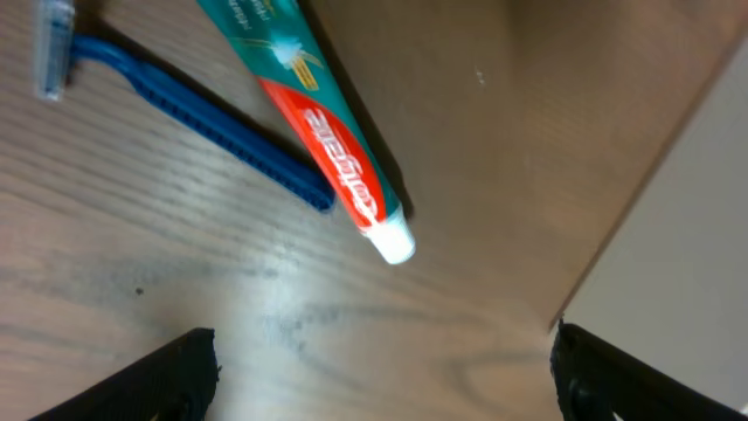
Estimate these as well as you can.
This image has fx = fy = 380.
**Is the gripper lined up with the blue ribbed handle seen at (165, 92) to within 5cm? Return a boolean.**
false

**Project the fingertip-to-blue ribbed handle vector onto the approach axis: how long is it? In cm, please.**
7.2

